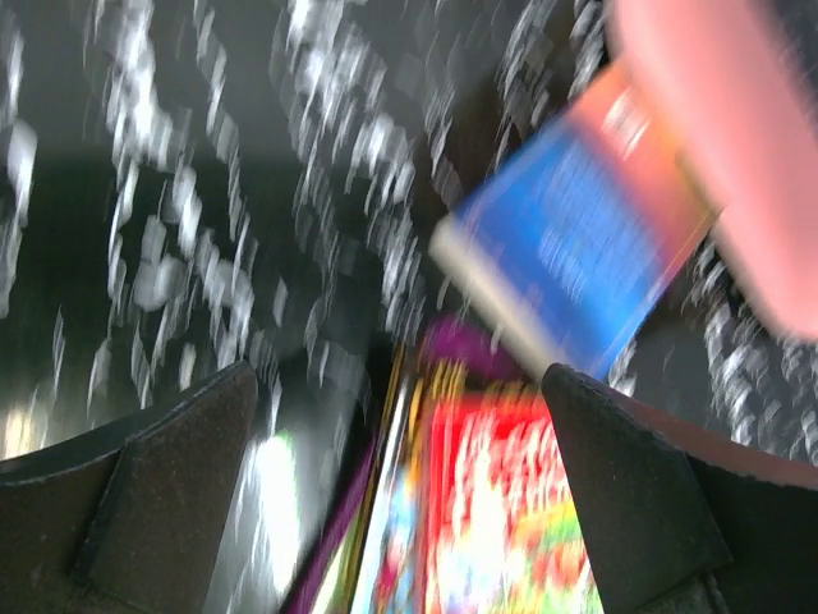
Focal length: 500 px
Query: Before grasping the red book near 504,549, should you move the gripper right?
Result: yep
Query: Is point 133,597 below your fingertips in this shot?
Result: yep
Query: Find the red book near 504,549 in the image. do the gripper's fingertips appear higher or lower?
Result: higher
